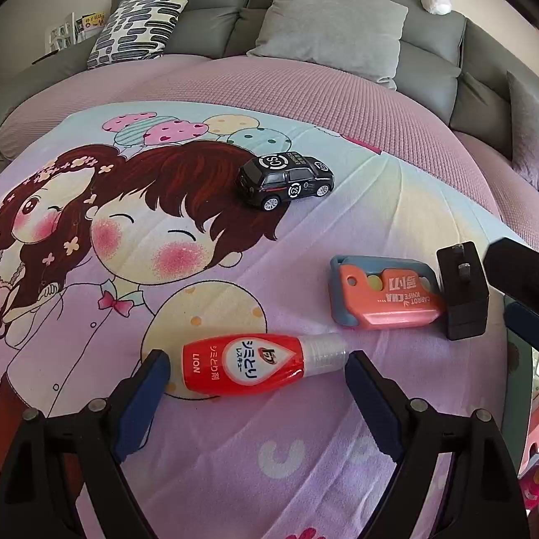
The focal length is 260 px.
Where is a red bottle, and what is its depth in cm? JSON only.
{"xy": [248, 363], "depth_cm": 10.2}
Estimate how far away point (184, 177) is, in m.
0.171
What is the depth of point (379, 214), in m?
0.173
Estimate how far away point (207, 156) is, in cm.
18.6
